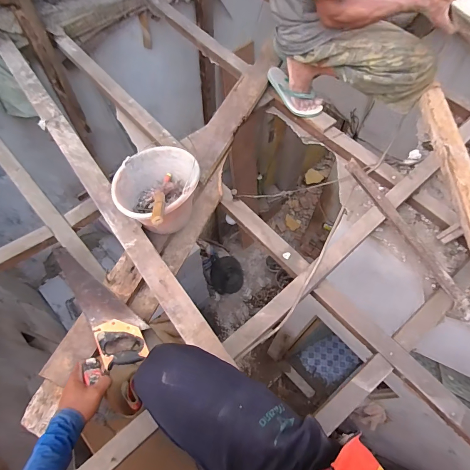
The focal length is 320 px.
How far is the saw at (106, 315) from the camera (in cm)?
88.6
